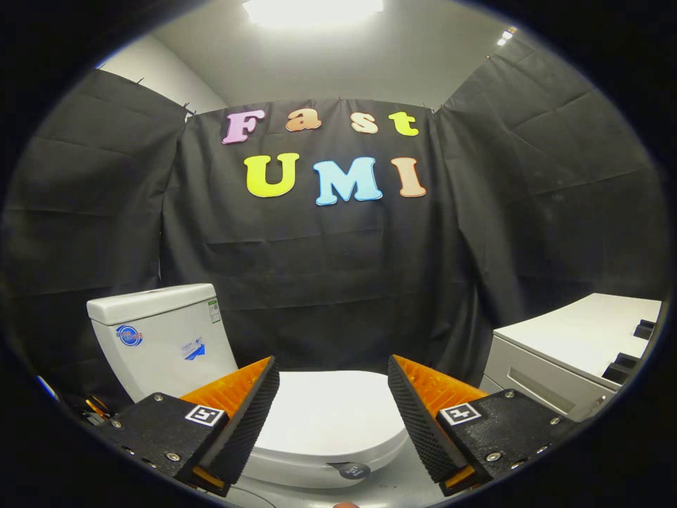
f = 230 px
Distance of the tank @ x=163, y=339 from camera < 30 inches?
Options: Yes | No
Yes
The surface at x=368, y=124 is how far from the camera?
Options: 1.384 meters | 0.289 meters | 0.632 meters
1.384 meters
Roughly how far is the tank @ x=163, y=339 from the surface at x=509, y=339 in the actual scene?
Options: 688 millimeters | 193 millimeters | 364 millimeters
688 millimeters
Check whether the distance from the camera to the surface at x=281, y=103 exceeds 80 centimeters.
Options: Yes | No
Yes
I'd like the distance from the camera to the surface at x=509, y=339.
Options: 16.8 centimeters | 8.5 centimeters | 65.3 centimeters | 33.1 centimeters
33.1 centimeters
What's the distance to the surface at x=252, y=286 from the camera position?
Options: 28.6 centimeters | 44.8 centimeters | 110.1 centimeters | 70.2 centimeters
110.1 centimeters
